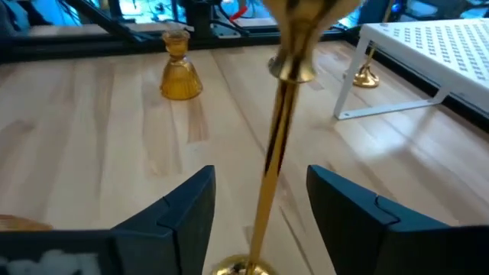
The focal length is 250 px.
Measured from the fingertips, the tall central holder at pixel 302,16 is 2.8 in away.
